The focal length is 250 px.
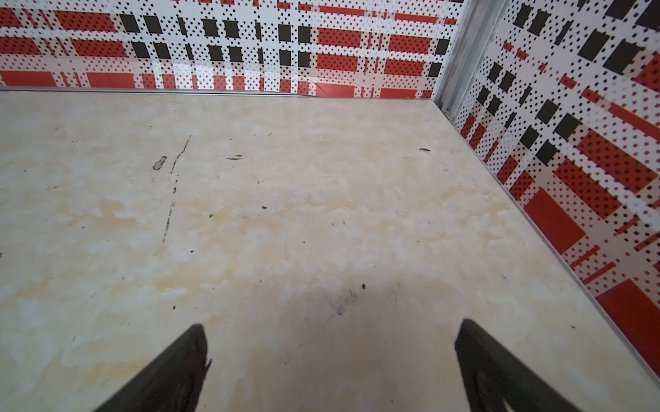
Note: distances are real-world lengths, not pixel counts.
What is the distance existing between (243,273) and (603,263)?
343 millimetres

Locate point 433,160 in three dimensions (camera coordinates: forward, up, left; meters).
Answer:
(0.310, 0.053, -0.127)

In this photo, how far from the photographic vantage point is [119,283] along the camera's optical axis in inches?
7.31

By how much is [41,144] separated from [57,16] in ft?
0.654

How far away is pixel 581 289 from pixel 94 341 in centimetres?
36.1

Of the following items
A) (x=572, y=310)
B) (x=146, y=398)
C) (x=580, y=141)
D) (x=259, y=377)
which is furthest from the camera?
(x=580, y=141)

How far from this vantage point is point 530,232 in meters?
0.250

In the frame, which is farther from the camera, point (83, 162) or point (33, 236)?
point (83, 162)

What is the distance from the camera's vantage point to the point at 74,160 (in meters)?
0.260

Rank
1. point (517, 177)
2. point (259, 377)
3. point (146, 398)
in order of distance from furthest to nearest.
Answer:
point (517, 177)
point (259, 377)
point (146, 398)

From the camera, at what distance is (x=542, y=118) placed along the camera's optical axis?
0.998ft

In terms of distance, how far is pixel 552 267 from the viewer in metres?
0.226

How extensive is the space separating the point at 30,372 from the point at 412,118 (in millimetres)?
425

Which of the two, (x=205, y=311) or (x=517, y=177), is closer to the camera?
(x=205, y=311)

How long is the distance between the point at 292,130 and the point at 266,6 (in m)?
0.184

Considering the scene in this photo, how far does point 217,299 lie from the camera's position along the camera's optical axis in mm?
184

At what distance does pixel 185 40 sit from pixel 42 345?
386 mm

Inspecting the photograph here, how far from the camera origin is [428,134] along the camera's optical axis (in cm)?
34.9

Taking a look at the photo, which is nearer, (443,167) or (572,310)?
(572,310)

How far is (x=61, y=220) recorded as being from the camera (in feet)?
0.704

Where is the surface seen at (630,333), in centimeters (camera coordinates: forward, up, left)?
(23.7, -10.9, -27.5)

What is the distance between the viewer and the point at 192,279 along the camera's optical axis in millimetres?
192

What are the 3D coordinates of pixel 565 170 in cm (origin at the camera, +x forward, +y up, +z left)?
(28.3, 3.8, -26.3)
